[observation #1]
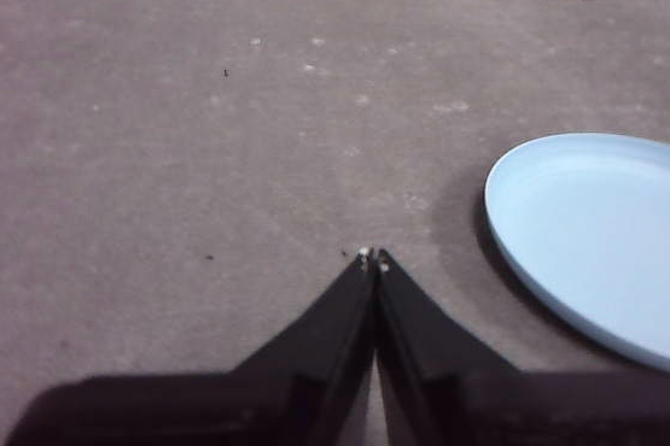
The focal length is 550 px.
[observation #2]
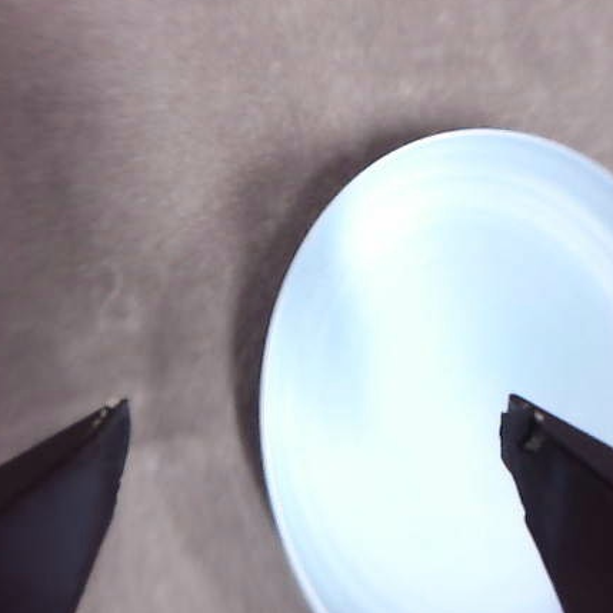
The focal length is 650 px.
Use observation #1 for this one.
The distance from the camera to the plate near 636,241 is 336 millimetres.
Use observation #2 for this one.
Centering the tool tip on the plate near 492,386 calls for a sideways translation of 68 millimetres right.
